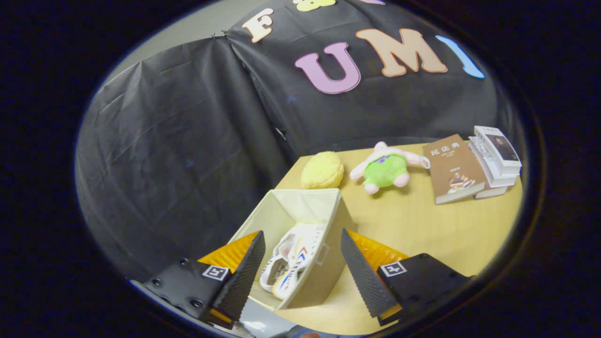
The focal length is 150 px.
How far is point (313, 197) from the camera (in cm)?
31.9
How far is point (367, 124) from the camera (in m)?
0.719
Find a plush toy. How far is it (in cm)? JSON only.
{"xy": [382, 169], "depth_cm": 38.3}
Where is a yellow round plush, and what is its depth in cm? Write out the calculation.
Pixel: (322, 174)
Opposite edges: (303, 170), (343, 170)
Apparent size = 343 − 303 = 40 px
Physical size ≈ 14.5 cm
Distance from the camera = focal length × physical size / apparent size = 150 × 14.5 / 40 = 54.4 cm
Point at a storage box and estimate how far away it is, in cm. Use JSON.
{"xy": [291, 207], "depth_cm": 39.0}
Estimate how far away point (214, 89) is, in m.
0.673
